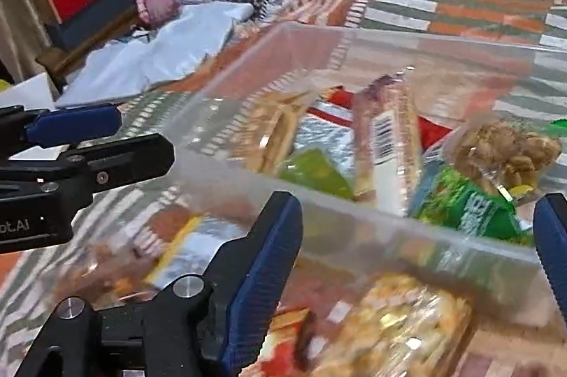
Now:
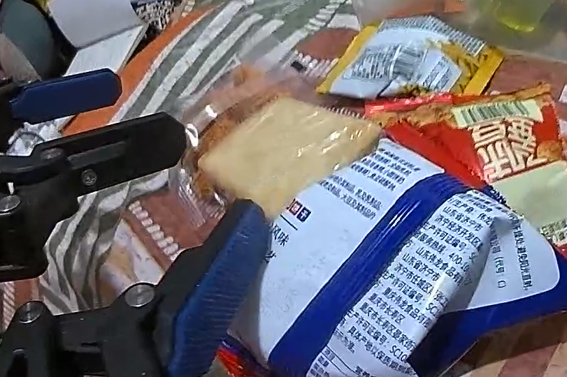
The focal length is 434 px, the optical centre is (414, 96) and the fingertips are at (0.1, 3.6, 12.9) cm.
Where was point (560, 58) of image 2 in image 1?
[348, 266]
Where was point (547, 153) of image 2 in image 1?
out of view
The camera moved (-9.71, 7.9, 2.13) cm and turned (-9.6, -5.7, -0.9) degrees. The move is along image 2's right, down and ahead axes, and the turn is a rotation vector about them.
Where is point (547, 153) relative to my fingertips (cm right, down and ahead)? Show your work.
Same point in image 1: out of view, so can't triangulate
Estimated depth ≈ 14.8 cm
Right of the camera ≈ 4.7 cm
Down from the camera ≈ 2.0 cm
Offset = (right, down, depth) − fingertips = (4.7, 2.0, 14.8) − (0.1, 3.6, 12.9) = (4.6, -1.6, 1.9) cm
Would closing now pinch that exact spot? no
